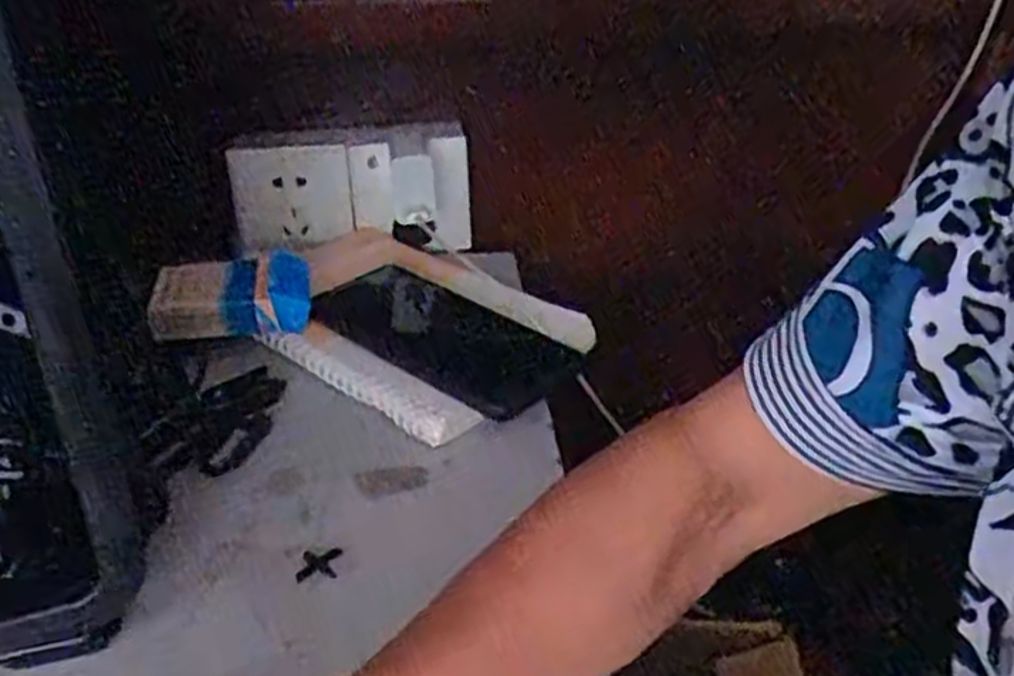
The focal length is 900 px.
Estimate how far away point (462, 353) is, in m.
0.544
